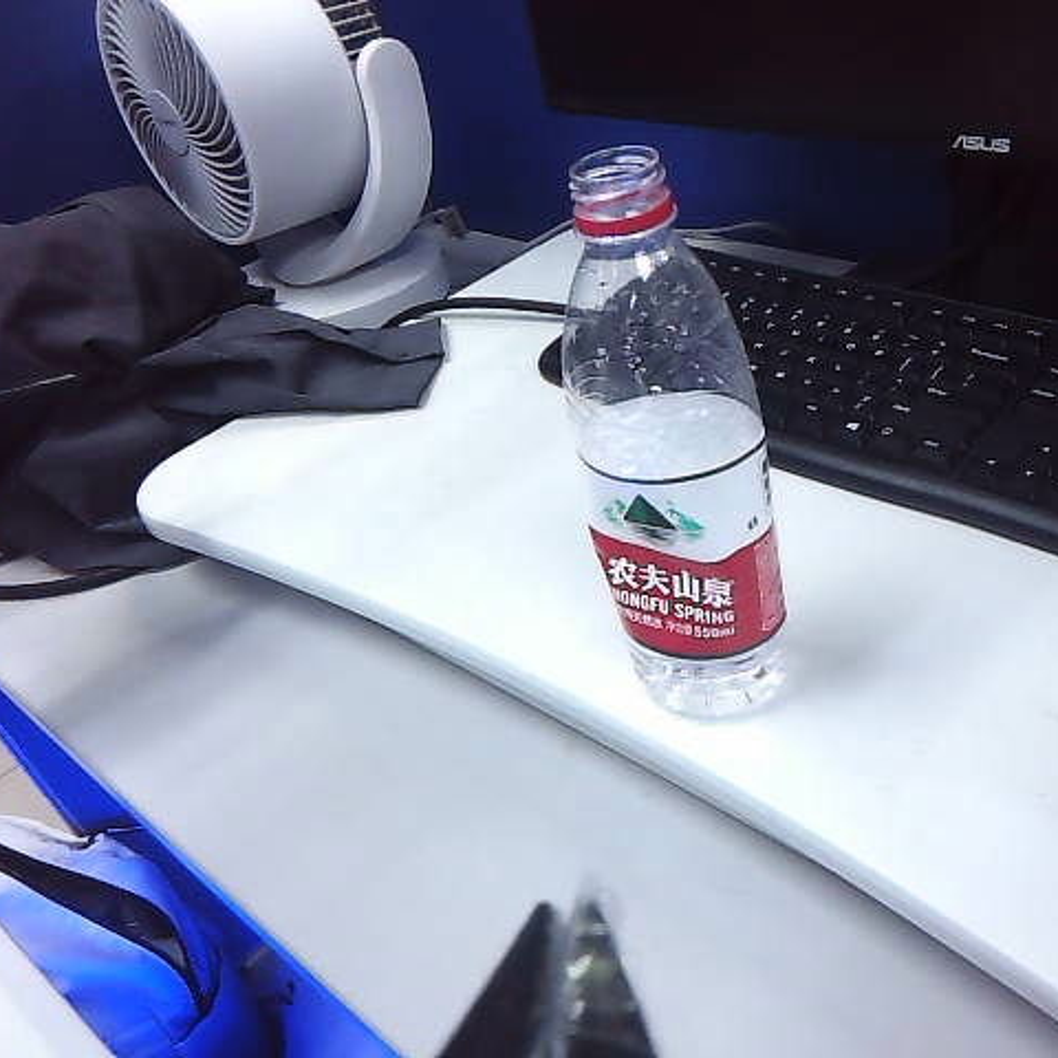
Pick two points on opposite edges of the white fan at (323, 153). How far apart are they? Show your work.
Real span ≈ 22.1 cm
Edge pixels: (153, 171), (429, 143)
Span in the image = √((429 − 153)² + (171 − 143)²) = 277 px
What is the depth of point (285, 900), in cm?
42.8
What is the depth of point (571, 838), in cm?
42.8
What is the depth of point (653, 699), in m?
0.43
